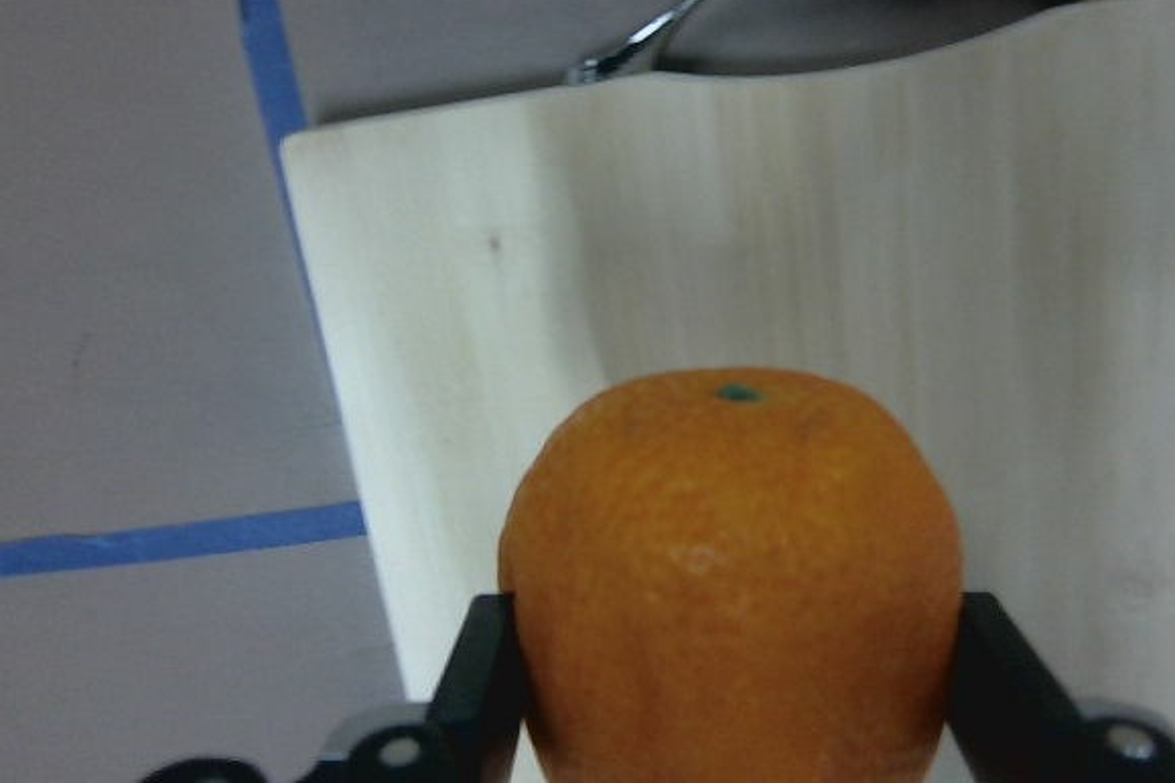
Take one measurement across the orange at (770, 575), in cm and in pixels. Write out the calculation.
Physical size ≈ 7.0 cm
Edges: (498, 575), (962, 575)
Size in pixels = 962 − 498 = 464 px
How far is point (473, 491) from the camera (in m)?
0.225
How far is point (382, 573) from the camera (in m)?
0.236
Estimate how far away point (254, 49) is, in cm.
20.9
